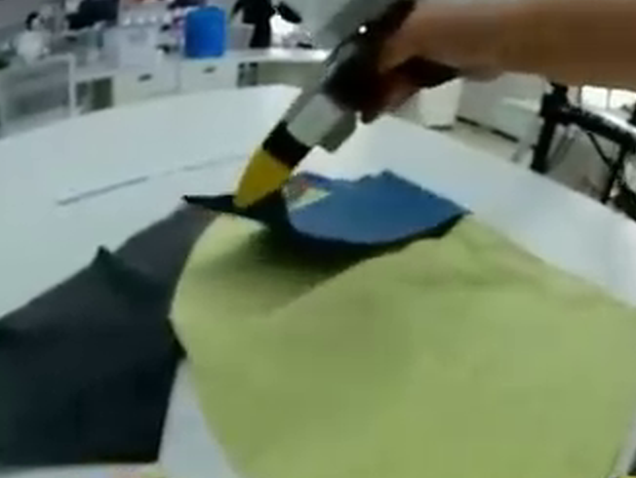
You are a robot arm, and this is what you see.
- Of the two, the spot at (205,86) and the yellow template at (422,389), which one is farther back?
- Comparing the yellow template at (422,389) and the spot at (205,86), the more distant object is the spot at (205,86).
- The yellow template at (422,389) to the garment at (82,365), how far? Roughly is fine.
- The actual distance between the yellow template at (422,389) and the garment at (82,365) is close to 0.21 m.
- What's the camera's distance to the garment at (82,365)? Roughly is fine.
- The estimated depth of the garment at (82,365) from the camera is 0.22 m.
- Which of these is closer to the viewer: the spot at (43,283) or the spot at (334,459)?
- Looking at the spot at (43,283) and the spot at (334,459), the camera sits closer to the spot at (334,459).
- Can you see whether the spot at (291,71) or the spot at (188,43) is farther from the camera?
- Comparing how far the spot at (291,71) and the spot at (188,43) are from the camera, the farther is the spot at (291,71).
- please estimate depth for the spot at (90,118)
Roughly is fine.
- The spot at (90,118) sits 0.86 m from the camera.
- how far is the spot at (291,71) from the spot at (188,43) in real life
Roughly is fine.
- The distance separating the spot at (188,43) and the spot at (291,71) is roughly 1.02 m.
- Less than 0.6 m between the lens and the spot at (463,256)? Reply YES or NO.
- YES.
